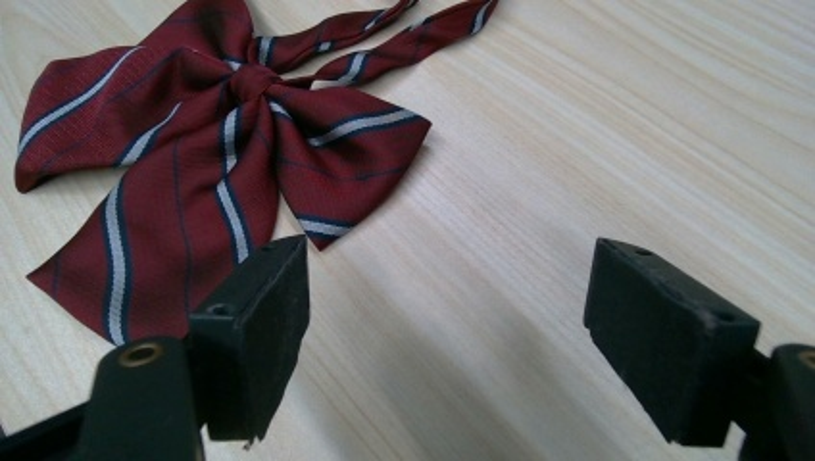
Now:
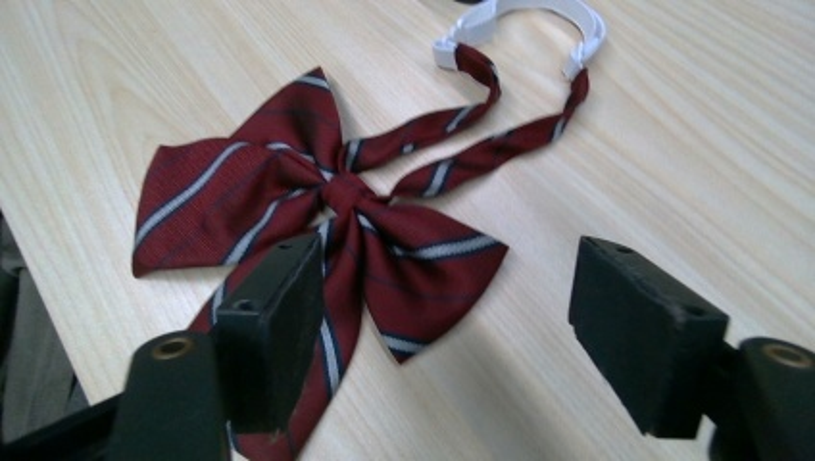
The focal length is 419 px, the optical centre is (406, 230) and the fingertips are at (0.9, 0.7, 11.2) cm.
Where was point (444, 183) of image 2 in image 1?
[363, 68]
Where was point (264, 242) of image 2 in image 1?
[167, 138]
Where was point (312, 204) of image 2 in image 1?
[220, 96]
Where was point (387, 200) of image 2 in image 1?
[300, 84]
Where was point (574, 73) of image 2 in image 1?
out of view
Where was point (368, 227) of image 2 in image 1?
[280, 112]
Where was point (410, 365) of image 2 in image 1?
[332, 252]
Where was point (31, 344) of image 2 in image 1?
out of view
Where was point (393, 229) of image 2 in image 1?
[307, 111]
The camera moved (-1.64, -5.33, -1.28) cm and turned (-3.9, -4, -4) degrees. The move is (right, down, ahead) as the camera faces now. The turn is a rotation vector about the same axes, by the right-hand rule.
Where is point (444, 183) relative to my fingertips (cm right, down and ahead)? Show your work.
In image 1: (363, 68)
Lens distortion: small
With the camera's turn undone = (363, 68) rotated by (3.9, 4, 4) degrees = (404, 33)
Shift in y = 33 - 183 = -150 px
Pixels from centre = 33 - 230 = -197 px
Depth = (focal length * move down - pixels from centre * move ahead) / shift = (419 * (-5.33) - (-197) * (-1.28)) / (-150) = (-2233.27 - 252.16) / (-150) = -2485.43 / (-150) = 16.6 cm
Right of the camera = (x - centre x) * depth / focal length = (444 - 406) * 16.6 / 419 = 1.5 cm
Down from the camera = (y - centre y) * depth / focal length = (183 - 230) * 16.6 / 419 = -1.9 cm
From the fingertips = (right, down, depth) - fingertips = (1.5, -1.9, 16.6) - (0.9, 0.7, 11.2) = (0.6, -2.6, 5.4) cm
Between the fingers? no
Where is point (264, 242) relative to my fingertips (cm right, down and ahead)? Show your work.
In image 1: (167, 138)
Lens distortion: small
With the camera's turn undone = (167, 138) rotated by (3.9, 4, 4) degrees = (208, 96)
Shift in y = 96 - 242 = -146 px
Pixels from centre = 96 - 230 = -134 px
Depth = (focal length * move down - pixels from centre * move ahead) / shift = (419 * (-5.33) - (-134) * (-1.28)) / (-146) = (-2233.27 - 171.52) / (-146) = -2404.79 / (-146) = 16.5 cm
Right of the camera = (x - centre x) * depth / focal length = (264 - 406) * 16.5 / 419 = -5.6 cm
Down from the camera = (y - centre y) * depth / focal length = (242 - 230) * 16.5 / 419 = 0.5 cm
From the fingertips = (right, down, depth) - fingertips = (-5.6, 0.5, 16.5) - (0.9, 0.7, 11.2) = (-6.5, -0.2, 5.3) cm
Between the fingers? no
